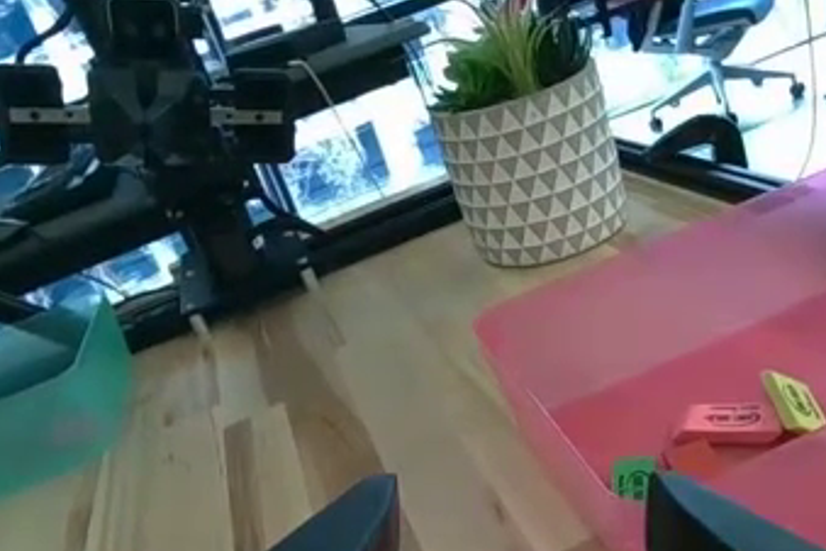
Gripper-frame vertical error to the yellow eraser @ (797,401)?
The TCP, moving up or down in the end effector's frame to center on the yellow eraser @ (797,401), needs to go 83 mm down.
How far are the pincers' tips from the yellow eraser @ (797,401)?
The distance from the fingertips to the yellow eraser @ (797,401) is 286 mm.
